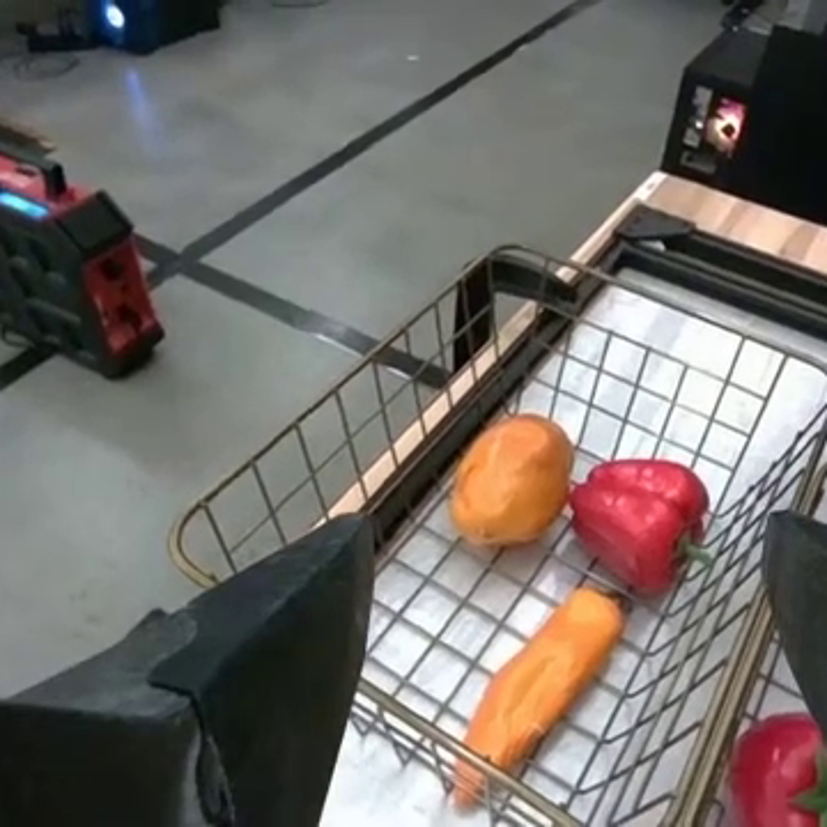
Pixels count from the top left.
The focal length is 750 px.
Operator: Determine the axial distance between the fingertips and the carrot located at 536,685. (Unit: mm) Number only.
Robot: 192
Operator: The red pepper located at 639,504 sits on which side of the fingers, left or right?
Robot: right
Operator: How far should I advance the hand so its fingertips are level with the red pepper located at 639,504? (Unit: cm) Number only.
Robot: 27.0
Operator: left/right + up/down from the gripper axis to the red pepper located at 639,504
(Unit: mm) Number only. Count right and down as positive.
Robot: [64, 126]
